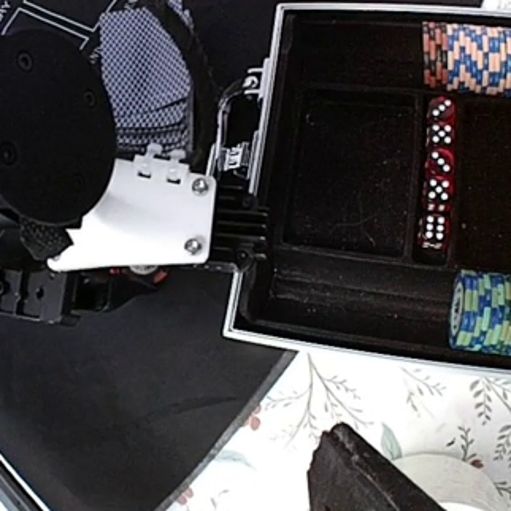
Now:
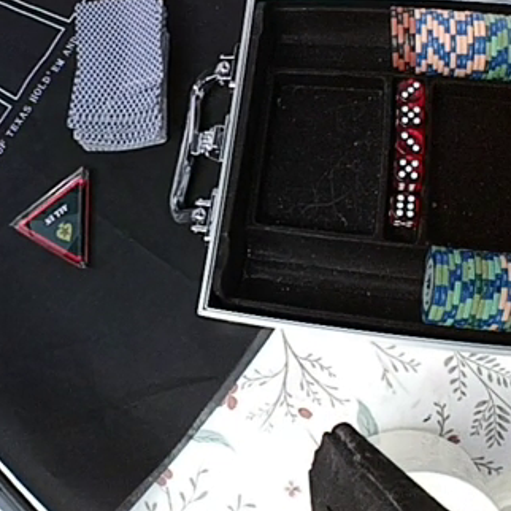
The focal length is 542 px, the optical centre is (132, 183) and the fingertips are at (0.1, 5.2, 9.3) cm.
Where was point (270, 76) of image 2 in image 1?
[299, 92]
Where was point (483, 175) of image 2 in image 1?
out of view
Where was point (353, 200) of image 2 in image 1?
[381, 220]
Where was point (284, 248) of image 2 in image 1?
[312, 268]
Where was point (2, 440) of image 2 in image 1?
[22, 456]
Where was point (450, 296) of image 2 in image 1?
[479, 322]
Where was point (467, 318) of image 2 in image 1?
[495, 344]
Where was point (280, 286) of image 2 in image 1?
[306, 307]
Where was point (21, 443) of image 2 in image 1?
[41, 460]
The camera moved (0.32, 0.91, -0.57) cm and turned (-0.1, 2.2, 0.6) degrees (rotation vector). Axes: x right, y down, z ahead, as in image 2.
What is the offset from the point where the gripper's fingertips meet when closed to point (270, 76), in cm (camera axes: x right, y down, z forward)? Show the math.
Same point in image 1: (299, 92)
Lens distortion: small
With the camera's turn undone = (299, 92) rotated by (0.1, -2.2, -0.6) degrees = (276, 90)
Parallax in y = 90 − 76 = 14 px
Pixels from centre = 90 − 183 = -93 px
Depth = (focal length × move down − pixels from centre × move ahead) ÷ parallax = (542 × 0.91 − (-93) × (-0.57)) ÷ 14 = (493.22 − 53.01) ÷ 14 = 440.21 ÷ 14 = 31.4 cm
Right of the camera ≈ 8.3 cm
Down from the camera ≈ -6.4 cm
Offset = (right, down, depth) − fingertips = (8.3, -6.4, 31.4) − (0.1, 5.2, 9.3) = (8.2, -11.6, 22.1) cm
Would the fingertips close on that exact spot? no
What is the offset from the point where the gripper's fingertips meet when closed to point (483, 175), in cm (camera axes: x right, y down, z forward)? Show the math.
Same point in image 1: out of view, so can't triangulate
Estimated depth ≈ 26.2 cm
Right of the camera ≈ 19.8 cm
Down from the camera ≈ -0.4 cm
Offset = (right, down, depth) − fingertips = (19.8, -0.4, 26.2) − (0.1, 5.2, 9.3) = (19.7, -5.6, 16.9) cm
Would the fingertips close on that exact spot? no
